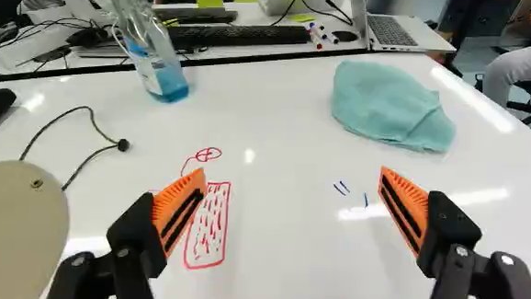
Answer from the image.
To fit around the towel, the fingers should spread 18.8 cm.
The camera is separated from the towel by 35.8 cm.
